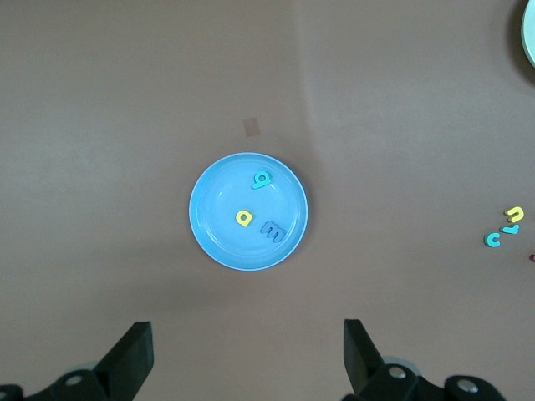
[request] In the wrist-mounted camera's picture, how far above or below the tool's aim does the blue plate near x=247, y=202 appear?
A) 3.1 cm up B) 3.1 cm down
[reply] A
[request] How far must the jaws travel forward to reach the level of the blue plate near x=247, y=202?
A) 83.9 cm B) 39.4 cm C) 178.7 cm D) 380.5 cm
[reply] B
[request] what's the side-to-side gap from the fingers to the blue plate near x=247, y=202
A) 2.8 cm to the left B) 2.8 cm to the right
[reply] A
